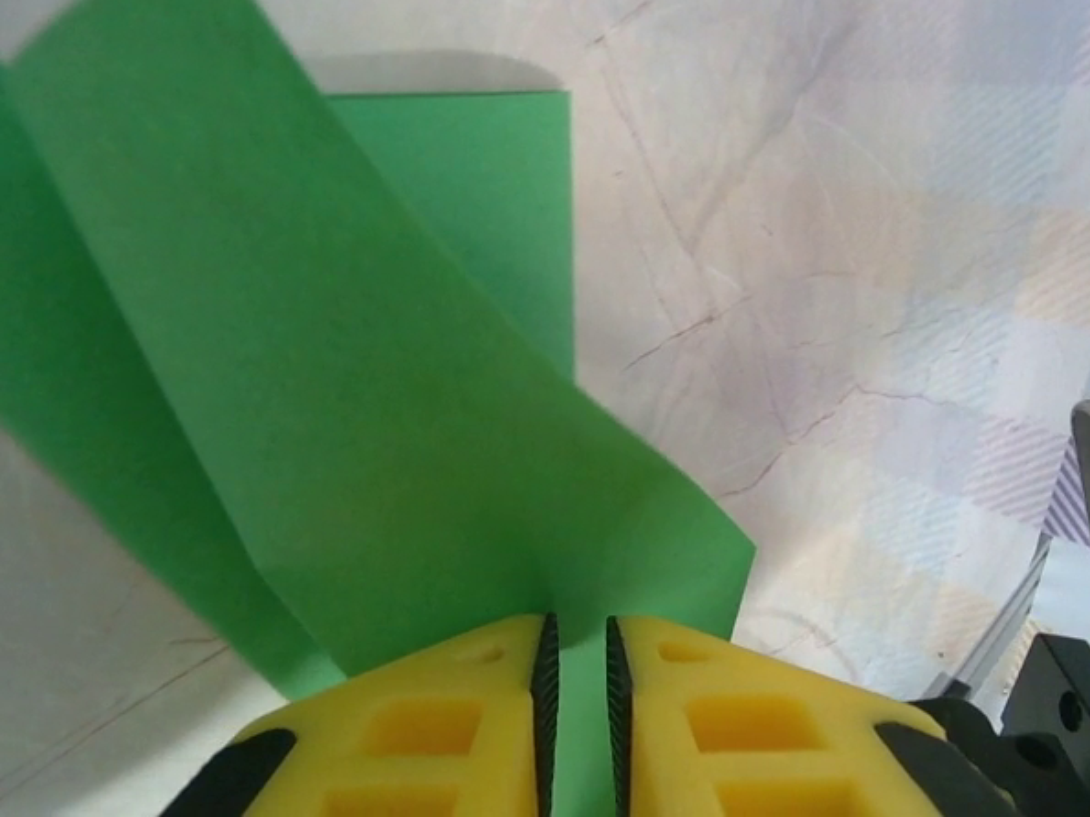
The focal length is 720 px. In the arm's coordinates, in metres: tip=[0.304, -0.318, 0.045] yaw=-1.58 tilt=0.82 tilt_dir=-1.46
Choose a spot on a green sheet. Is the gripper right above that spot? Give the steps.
Green sheet: pixel (422, 486)
Where the gripper would land: (554, 634)
Offset right in the image ≈ -0.012 m
Offset up in the image ≈ 0.024 m
Image right, in the arm's axes = (cos(yaw), sin(yaw)) = (cos(-1.58), sin(-1.58)) = (-0.009, -1.000)
Image up, in the arm's axes = (-sin(yaw), cos(yaw)) = (1.000, -0.009)
Move = offset right × image right + offset up × image up = -0.012 × (-0.009, -1.000) + 0.024 × (1.000, -0.009) = (0.024, 0.012) m
New position = tip + move = (0.304, -0.318) + (0.024, 0.012) = (0.328, -0.306) m
Length of the move = √(0.024² + 0.012²) = 0.027 m
Lined up (within 0.02 m)? 0.027 ≥ 0.02, so no
